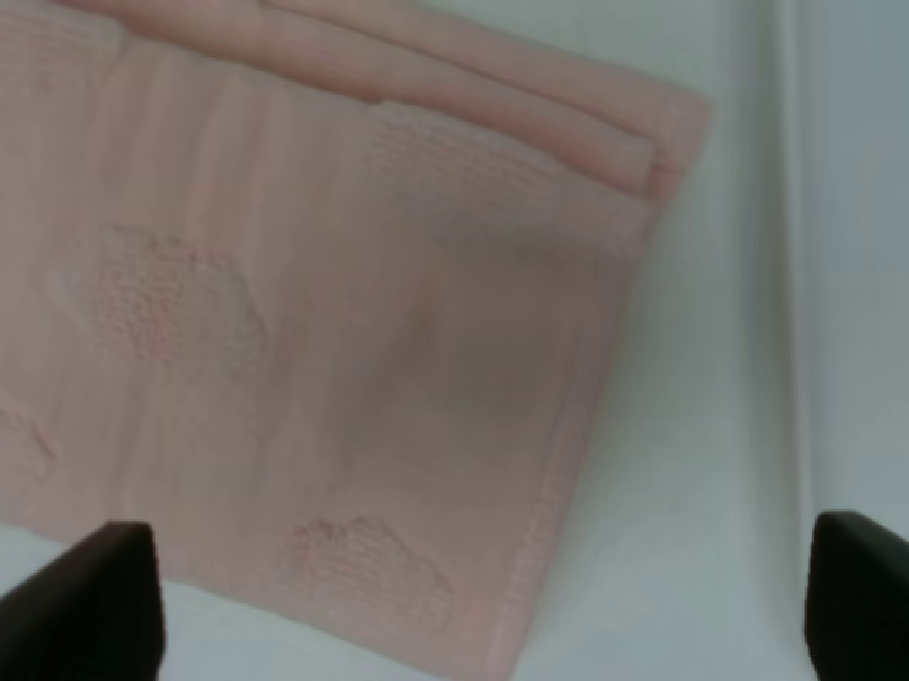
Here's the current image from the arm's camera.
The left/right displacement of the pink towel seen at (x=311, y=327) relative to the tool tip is 2.9 cm to the left.
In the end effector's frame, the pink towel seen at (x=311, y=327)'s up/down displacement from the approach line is 1.2 cm up.
